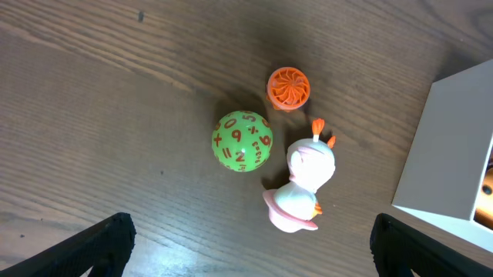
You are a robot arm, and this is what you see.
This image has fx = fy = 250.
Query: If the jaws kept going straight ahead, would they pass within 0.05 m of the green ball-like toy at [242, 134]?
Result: Yep.
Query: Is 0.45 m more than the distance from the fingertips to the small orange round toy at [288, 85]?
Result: Yep.
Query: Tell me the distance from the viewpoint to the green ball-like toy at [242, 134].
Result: 0.242 m.
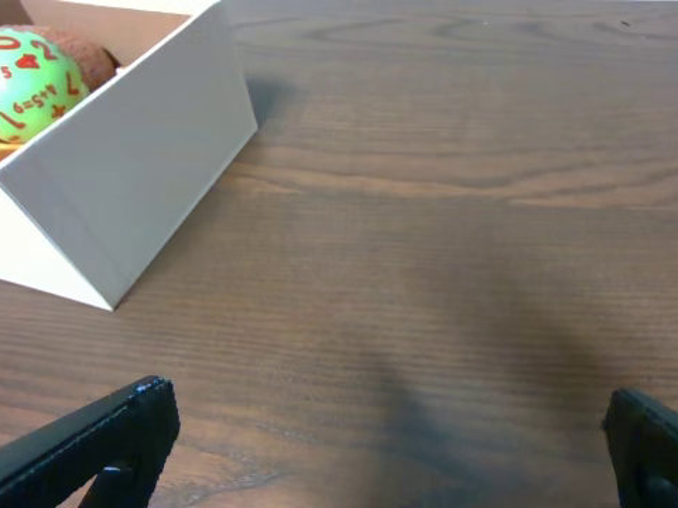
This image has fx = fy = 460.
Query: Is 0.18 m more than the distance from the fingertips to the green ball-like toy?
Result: Nope.
